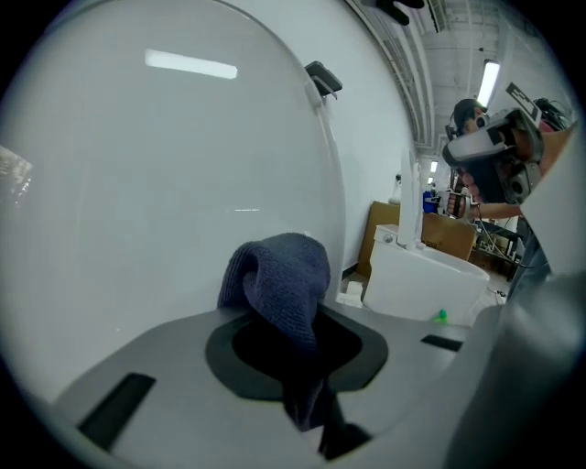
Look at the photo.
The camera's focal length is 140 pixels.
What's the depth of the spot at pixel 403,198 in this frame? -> Relative to the camera, the spot at pixel 403,198 sits at a depth of 55.3 cm.
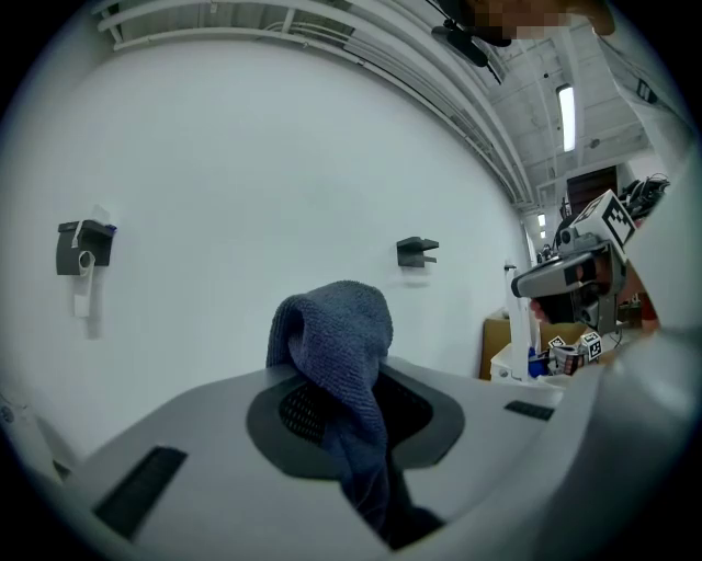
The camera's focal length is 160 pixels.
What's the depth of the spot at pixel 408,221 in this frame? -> Relative to the camera, the spot at pixel 408,221 sits at a depth of 70.2 cm.
